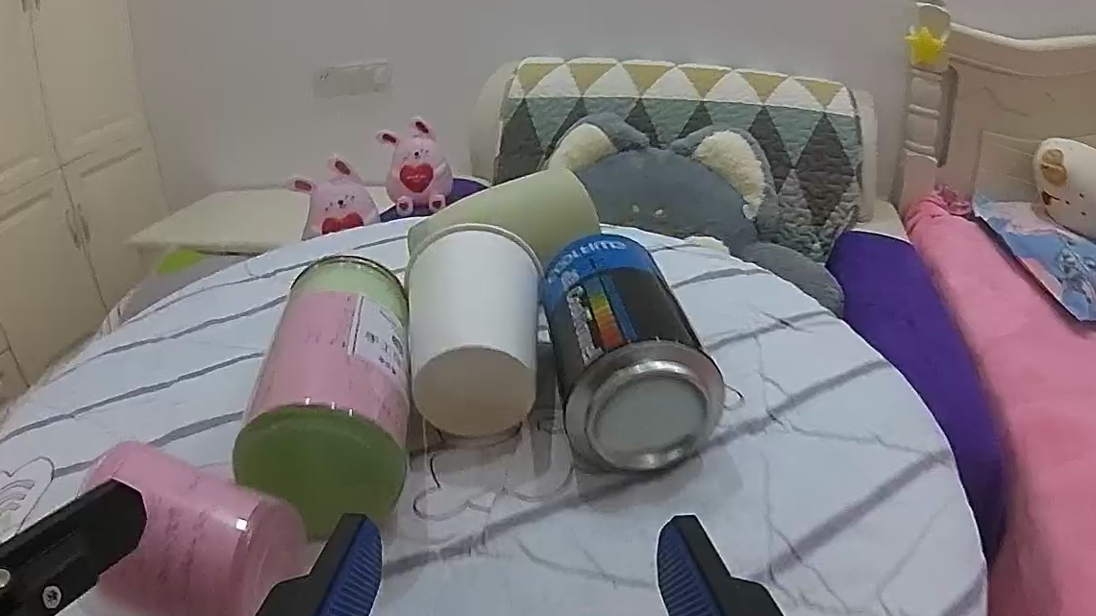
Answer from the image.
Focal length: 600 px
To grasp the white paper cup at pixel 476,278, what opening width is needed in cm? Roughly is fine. about 6 centimetres
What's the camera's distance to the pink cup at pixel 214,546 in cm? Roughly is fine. about 15 centimetres
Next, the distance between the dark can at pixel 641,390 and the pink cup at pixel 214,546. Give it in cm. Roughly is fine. about 15 centimetres
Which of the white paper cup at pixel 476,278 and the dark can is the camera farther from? the white paper cup
